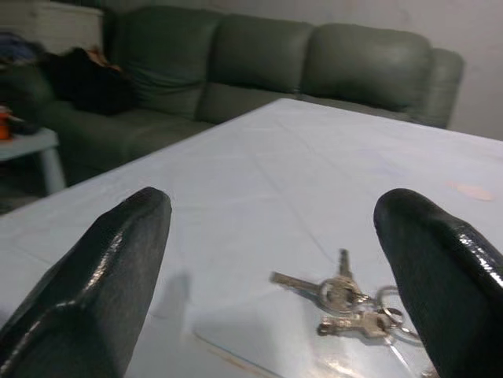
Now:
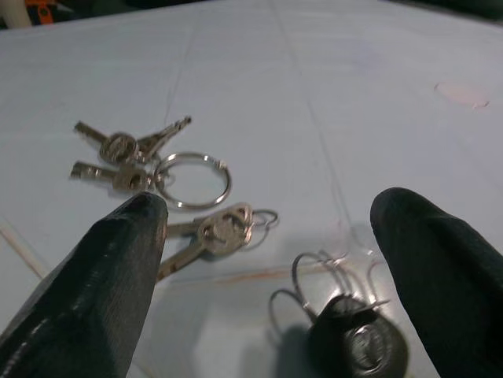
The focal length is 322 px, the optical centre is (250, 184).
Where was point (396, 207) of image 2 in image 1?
on the gripper
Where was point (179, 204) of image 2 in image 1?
hidden
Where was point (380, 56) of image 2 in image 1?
[391, 159]
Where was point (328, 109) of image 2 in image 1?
hidden
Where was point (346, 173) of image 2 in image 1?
hidden
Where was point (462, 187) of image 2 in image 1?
out of view
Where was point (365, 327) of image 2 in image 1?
out of view
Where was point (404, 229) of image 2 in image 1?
on the gripper
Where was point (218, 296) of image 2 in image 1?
out of view
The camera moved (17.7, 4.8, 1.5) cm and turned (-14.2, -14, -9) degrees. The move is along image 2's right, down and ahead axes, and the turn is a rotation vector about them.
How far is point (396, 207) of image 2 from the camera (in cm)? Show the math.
Same point in image 1: it moves with the camera, so can't triangulate
Estimated depth ~ 9.1 cm
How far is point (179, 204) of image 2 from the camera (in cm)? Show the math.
Same point in image 1: hidden, so can't triangulate
Estimated depth ~ 16.4 cm
